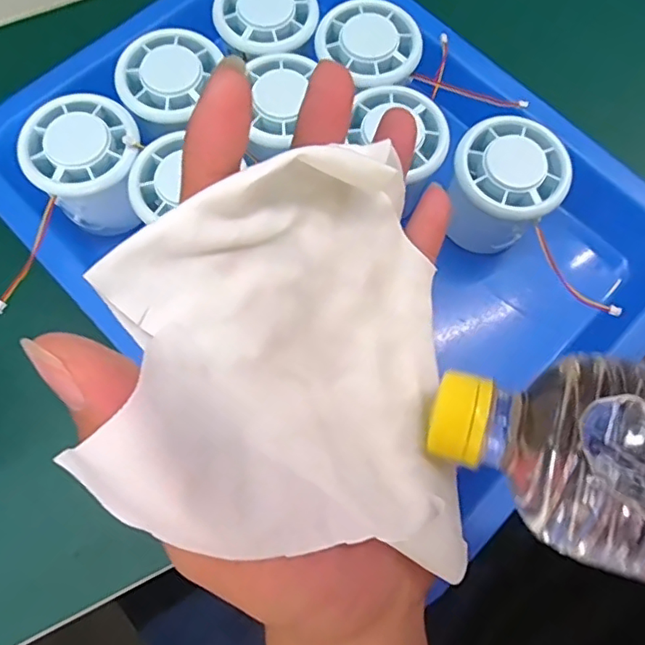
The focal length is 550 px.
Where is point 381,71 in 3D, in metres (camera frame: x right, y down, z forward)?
(0.031, -0.132, 0.288)

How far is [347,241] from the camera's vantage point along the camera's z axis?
191mm

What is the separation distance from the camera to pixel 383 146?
0.18 m

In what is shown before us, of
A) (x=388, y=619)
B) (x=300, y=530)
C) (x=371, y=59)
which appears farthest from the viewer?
(x=371, y=59)

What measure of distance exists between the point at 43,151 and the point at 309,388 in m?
0.19

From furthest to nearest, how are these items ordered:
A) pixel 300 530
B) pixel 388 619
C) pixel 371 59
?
pixel 371 59 → pixel 388 619 → pixel 300 530

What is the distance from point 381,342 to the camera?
20.3cm

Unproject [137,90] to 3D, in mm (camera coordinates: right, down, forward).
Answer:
(-95, -119, 279)

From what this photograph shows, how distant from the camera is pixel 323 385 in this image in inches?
7.30

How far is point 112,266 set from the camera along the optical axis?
146mm

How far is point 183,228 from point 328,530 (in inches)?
3.52

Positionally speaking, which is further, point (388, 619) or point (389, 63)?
point (389, 63)

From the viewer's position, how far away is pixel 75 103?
27.2 centimetres

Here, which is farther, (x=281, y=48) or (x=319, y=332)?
(x=281, y=48)

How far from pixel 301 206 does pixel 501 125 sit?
15.5cm

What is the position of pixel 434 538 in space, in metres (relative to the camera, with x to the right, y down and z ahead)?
(0.036, 0.070, 0.184)

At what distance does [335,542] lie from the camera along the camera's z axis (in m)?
0.15

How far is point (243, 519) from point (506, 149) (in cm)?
22.3

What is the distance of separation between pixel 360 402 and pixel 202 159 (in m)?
0.10

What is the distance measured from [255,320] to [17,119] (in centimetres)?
22.2

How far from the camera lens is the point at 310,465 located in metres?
0.16

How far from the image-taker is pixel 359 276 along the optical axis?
7.74 inches

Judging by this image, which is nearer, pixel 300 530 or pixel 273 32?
pixel 300 530
